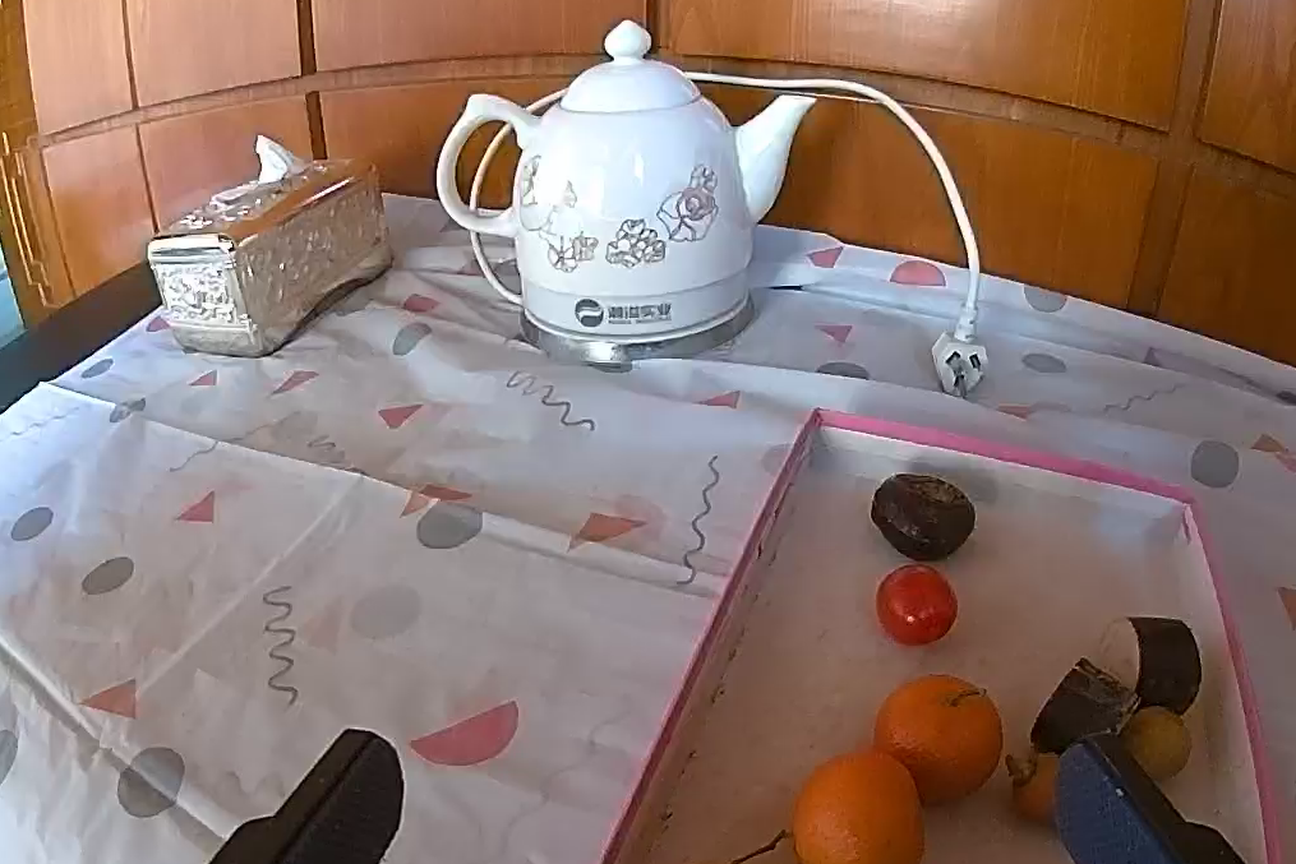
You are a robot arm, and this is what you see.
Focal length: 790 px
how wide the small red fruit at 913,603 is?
Roughly 2.8 centimetres.

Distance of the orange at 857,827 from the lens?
Roughly 18.3 centimetres.

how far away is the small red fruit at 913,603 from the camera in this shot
Roughly 26.7 centimetres.

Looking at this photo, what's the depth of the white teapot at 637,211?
Roughly 40.5 centimetres.

